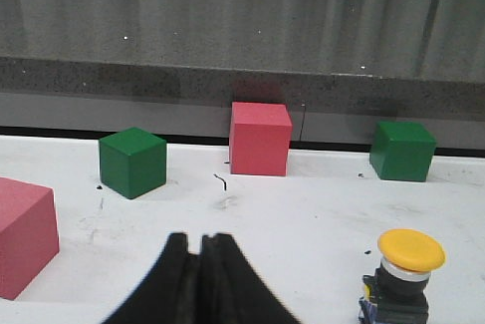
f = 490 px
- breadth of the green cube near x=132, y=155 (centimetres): 6.3
